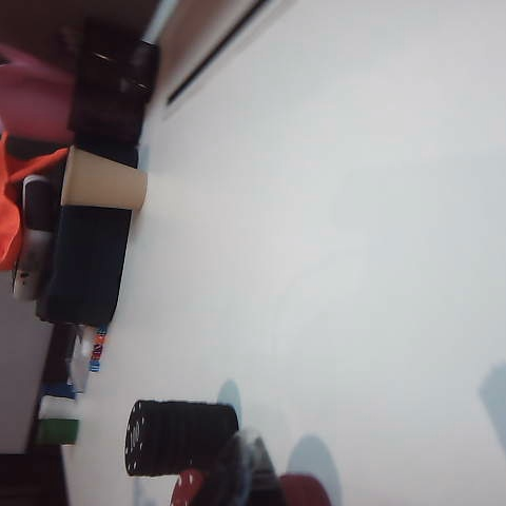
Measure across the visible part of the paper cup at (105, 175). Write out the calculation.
Real size ≈ 5.9 cm
Edges: (103, 206), (107, 159)
Size in the image = √((107 - 103)² + (206 - 159)²) = 47 px
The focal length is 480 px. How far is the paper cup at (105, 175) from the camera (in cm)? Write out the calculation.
Distance from the camera = focal length · real size / size in the image = 480 · 5.9 / 47 = 60.3 cm
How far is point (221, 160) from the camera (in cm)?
37.6
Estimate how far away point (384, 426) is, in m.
0.17
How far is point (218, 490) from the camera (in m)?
0.08
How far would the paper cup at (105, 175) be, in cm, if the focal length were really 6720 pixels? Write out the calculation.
Distance from the camera = focal length · real size / size in the image = 6720 · 5.9 / 47 = 843.6 cm
